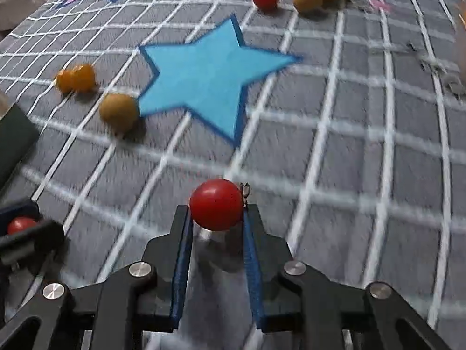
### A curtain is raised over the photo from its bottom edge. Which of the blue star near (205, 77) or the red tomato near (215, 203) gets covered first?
The red tomato

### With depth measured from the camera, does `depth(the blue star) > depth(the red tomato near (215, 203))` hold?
Yes

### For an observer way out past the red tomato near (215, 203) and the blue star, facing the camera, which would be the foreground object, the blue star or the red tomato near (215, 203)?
The blue star

